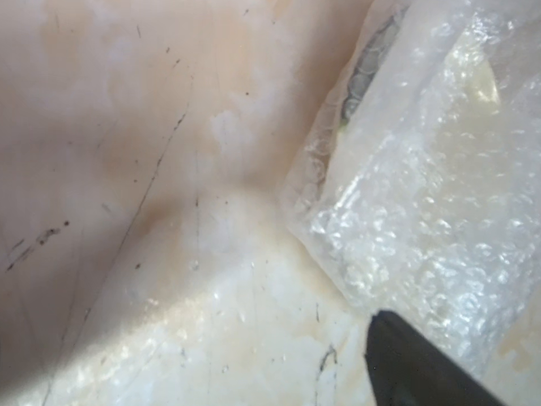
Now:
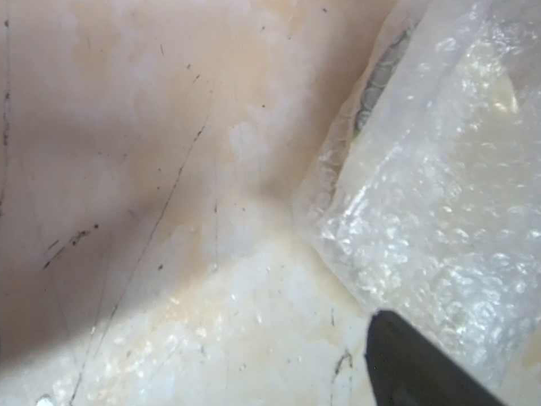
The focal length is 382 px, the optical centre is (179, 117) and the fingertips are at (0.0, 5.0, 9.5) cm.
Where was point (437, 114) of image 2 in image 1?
[423, 103]
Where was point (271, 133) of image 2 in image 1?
[255, 122]
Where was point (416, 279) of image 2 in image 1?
[402, 272]
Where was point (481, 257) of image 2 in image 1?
[464, 247]
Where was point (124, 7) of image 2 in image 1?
out of view
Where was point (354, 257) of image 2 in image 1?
[344, 251]
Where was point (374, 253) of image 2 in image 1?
[363, 247]
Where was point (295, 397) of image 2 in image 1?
[280, 397]
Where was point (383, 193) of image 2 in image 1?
[373, 184]
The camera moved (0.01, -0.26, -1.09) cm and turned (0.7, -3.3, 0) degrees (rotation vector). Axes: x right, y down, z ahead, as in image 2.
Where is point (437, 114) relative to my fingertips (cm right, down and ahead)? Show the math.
In image 1: (423, 103)
Lens distortion: small
With the camera's turn undone = (423, 103) rotated by (-0.7, 3.3, 0) degrees = (455, 107)
Parallax in x = 455 - 437 = 18 px
Pixels from centre = 455 - 179 = 276 px
Depth = (focal length × move right - pixels from centre × move ahead) / parallax = (382 × 0.01 - 276 × (-1.09)) / 18 = (3.82 - (-300.84)) / 18 = 304.66 / 18 = 16.9 cm
Right of the camera = (x - centre x) × depth / focal length = (437 - 179) × 16.9 / 382 = 11.4 cm
Down from the camera = (y - centre y) × depth / focal length = (114 - 117) × 16.9 / 382 = -0.1 cm
From the fingertips = (right, down, depth) - fingertips = (11.4, -0.1, 16.9) - (0.0, 5.0, 9.5) = (11.4, -5.1, 7.4) cm
Between the fingers? no
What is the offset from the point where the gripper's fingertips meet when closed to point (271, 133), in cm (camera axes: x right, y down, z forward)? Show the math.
In image 1: (255, 122)
Lens distortion: small
With the camera's turn undone = (255, 122) rotated by (-0.7, 3.3, 0) degrees = (278, 127)
Parallax in x = 278 - 271 = 7 px, too small to triangulate
Depth ≈ 15.8 cm
Right of the camera = (x - centre x) × depth / focal length = (271 - 179) × 15.8 / 382 = 3.8 cm
Down from the camera = (y - centre y) × depth / focal length = (133 - 117) × 15.8 / 382 = 0.7 cm
From the fingertips = (right, down, depth) - fingertips = (3.8, 0.7, 15.8) - (0.0, 5.0, 9.5) = (3.8, -4.3, 6.3) cm
Between the fingers? no
